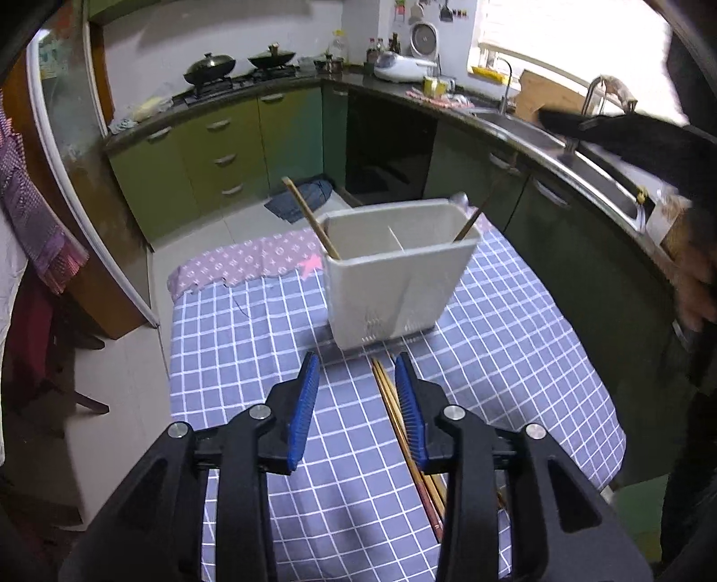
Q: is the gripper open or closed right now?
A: The gripper is open, with a gap between its two fingers.
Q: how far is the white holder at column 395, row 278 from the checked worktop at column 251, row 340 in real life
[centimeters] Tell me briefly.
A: About 21 cm.
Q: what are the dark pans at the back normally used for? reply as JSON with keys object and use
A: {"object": "pan", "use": "cooking food on a stove"}
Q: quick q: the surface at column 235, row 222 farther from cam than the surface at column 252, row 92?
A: yes
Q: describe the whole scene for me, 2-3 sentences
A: A black gripper with blue pads on its fingers is over a table with a blue and white checked cloth, in a kitchen. A white container with sticks leaning in it stands on the table, and more thin wooden sticks lie on the cloth. Behind it are green cabinets with a dark counter, pans on a stove and a sink.
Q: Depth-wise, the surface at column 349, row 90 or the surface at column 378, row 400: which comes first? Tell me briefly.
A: The surface at column 378, row 400, I think.
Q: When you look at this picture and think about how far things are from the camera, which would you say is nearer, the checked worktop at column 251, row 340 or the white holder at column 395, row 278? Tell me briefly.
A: The nearer one is the white holder.
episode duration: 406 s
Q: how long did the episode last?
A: 406 s
